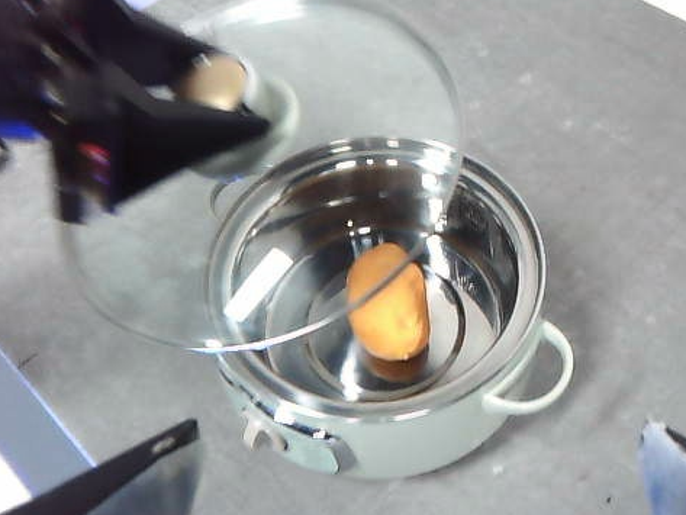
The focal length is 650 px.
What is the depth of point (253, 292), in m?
0.506
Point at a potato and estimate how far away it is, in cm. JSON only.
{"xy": [386, 301], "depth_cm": 47.1}
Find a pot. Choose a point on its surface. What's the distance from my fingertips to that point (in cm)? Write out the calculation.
Where the fingertips would meet: at (422, 436), depth ≈ 13.4 cm
Pot: at (522, 224), depth ≈ 46.9 cm
Ahead = object depth - fingertip depth = 46.9 - 13.4 = 33.5 cm
Right of the fingertips ≈ 7.1 cm
Down from the fingertips ≈ -8.8 cm
Distance = sqrt(ahead^2 + right^2 + down^2) = sqrt(33.5^2 + 7.1^2 + (-8.8)^2) = 35.4 cm
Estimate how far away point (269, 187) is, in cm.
49.7
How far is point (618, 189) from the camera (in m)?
0.654
